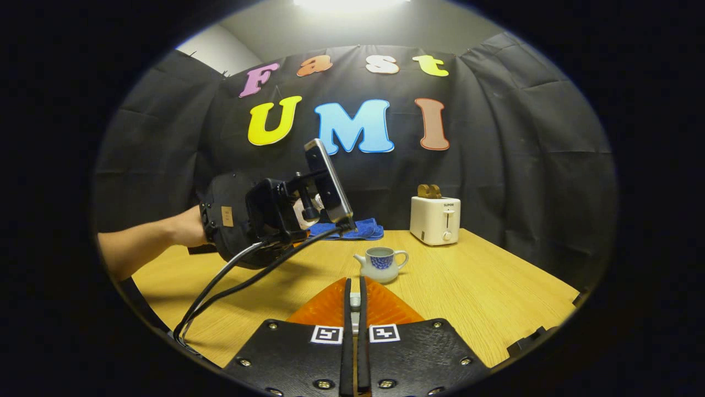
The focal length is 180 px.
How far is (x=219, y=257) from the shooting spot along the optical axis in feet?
1.22

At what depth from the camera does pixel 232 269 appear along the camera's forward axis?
320 mm

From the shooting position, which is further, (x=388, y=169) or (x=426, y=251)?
(x=388, y=169)

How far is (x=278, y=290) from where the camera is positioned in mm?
265

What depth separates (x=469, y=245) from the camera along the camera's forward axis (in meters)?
0.46

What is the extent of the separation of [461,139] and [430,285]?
75.3 cm

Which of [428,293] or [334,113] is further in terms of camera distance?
[334,113]

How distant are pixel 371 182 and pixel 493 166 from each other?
1.901 feet

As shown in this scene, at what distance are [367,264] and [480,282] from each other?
0.770ft

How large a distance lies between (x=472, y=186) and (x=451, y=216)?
337 millimetres

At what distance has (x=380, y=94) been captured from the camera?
2.276 ft

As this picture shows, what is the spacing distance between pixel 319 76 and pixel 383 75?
1.162ft

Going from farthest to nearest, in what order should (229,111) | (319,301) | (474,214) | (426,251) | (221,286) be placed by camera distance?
(229,111) > (474,214) > (426,251) > (221,286) > (319,301)

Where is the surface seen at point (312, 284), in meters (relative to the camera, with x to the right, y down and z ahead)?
(-0.079, 0.179, 0.302)

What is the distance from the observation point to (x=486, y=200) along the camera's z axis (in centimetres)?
62.0

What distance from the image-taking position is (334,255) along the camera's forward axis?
0.47m

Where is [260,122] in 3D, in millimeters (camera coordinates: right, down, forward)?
(-468, -464, 717)

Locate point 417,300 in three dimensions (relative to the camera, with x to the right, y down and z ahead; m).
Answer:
(0.106, 0.181, 0.234)

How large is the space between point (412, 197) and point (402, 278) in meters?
0.42

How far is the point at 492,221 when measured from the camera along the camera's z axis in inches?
23.52

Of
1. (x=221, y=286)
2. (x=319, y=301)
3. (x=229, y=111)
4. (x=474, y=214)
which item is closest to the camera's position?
(x=319, y=301)

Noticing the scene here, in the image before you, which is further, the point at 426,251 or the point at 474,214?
the point at 474,214

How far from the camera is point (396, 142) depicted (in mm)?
699
